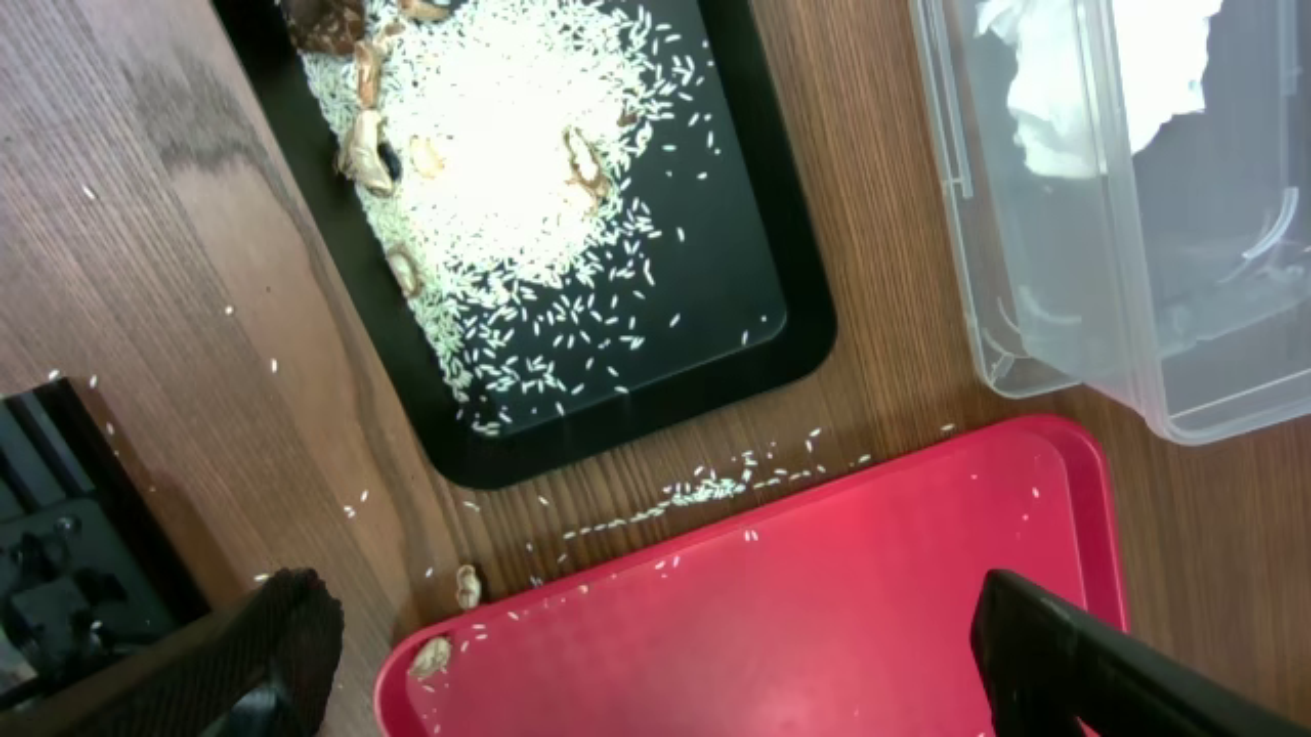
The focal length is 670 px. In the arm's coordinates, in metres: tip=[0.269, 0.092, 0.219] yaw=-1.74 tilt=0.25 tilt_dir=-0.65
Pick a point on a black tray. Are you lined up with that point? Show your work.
Black tray: pixel (740, 277)
Where the gripper would land: (599, 328)
Offset right in the image ≈ 0.068 m
Offset up in the image ≈ 0.024 m
Image right, in the arm's axes = (cos(yaw), sin(yaw)) = (cos(-1.74), sin(-1.74)) = (-0.168, -0.986)
Image up, in the arm's axes = (-sin(yaw), cos(yaw)) = (0.986, -0.168)
Move = offset right × image right + offset up × image up = 0.068 × (-0.168, -0.986) + 0.024 × (0.986, -0.168) = (0.012, -0.071) m
New position = tip + move = (0.269, 0.092) + (0.012, -0.071) = (0.281, 0.021) m
Distance to move = √(0.012² + (-0.071)²) = 0.072 m
Lined up (within 0.02 m)? 0.072 ≥ 0.02, so no
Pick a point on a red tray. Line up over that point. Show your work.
Red tray: pixel (775, 625)
Where the gripper would land: (599, 328)
Offset right in the image ≈ 0.097 m
Offset up in the image ≈ -0.171 m
Image right, in the arm's axes = (cos(yaw), sin(yaw)) = (cos(-1.74), sin(-1.74)) = (-0.168, -0.986)
Image up, in the arm's axes = (-sin(yaw), cos(yaw)) = (0.986, -0.168)
Move = offset right × image right + offset up × image up = 0.097 × (-0.168, -0.986) + (-0.171) × (0.986, -0.168) = (-0.185, -0.067) m
New position = tip + move = (0.269, 0.092) + (-0.185, -0.067) = (0.084, 0.025) m
Distance to move = √((-0.185)² + (-0.067)²) = 0.197 m
Lined up already (within 0.02 m)? 0.197 ≥ 0.02, so no
